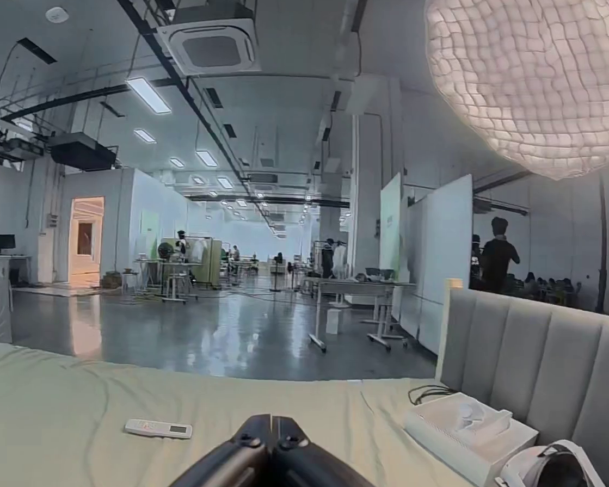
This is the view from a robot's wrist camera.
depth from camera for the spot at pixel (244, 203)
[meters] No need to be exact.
About 7.4 metres.
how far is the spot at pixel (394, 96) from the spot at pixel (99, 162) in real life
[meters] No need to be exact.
About 6.9 metres.
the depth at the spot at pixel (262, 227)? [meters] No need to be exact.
About 7.3 metres.
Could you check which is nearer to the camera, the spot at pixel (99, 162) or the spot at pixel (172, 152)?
The spot at pixel (99, 162).
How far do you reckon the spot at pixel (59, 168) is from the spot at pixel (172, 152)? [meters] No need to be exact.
About 3.0 metres.
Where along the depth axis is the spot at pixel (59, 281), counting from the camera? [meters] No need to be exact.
About 5.9 metres.
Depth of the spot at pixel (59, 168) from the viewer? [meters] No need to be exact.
About 6.1 metres.
